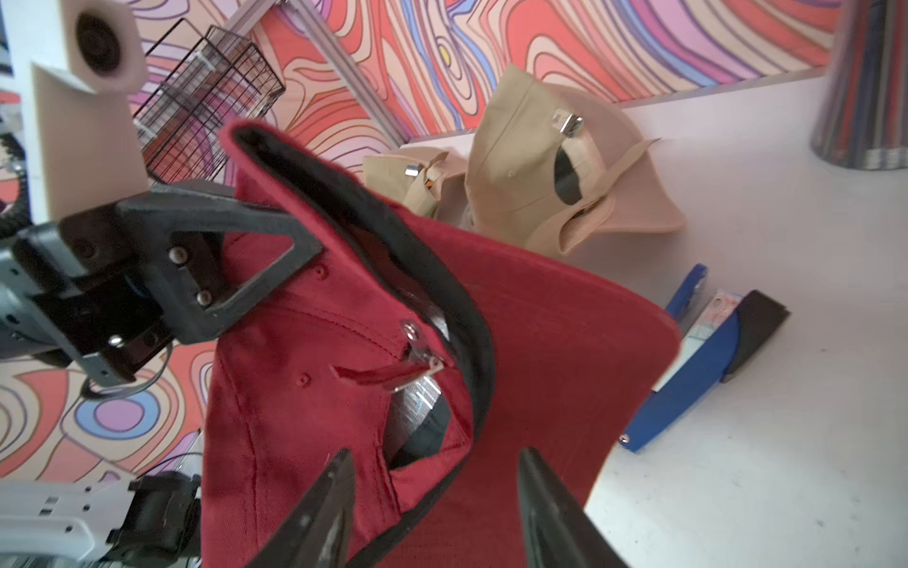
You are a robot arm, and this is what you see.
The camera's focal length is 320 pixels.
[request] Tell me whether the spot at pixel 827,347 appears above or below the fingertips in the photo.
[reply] Above
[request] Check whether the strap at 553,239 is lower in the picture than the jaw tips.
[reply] No
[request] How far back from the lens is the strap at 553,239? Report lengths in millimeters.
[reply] 258 mm
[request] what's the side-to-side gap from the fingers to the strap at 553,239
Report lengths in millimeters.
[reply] Right 91 mm
